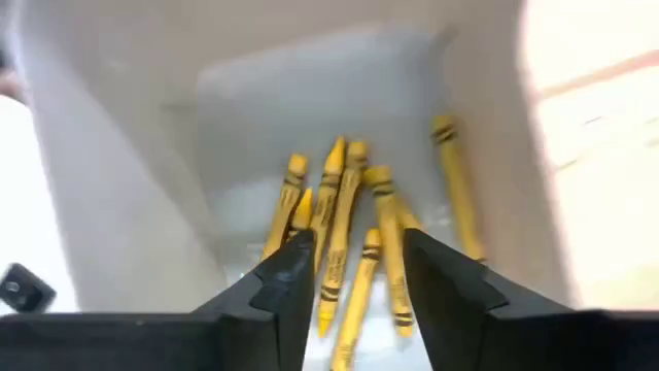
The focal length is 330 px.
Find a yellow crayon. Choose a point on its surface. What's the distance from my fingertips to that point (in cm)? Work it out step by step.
Where the fingertips would meet: at (362, 246), depth ~ 11.0 cm
Yellow crayon: at (355, 161), depth ~ 14.4 cm
Forward = object depth - fingertip depth = 14.4 - 11.0 = 3.4 cm
Right of the fingertips ~ 0.0 cm
Down from the fingertips ~ -3.1 cm
Straight-line distance = sqrt(forward**2 + right**2 + down**2) = sqrt(3.4**2 + 0.0**2 + (-3.1)**2) = 4.6 cm
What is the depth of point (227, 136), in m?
0.154
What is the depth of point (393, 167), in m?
0.155
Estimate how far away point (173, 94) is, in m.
0.141
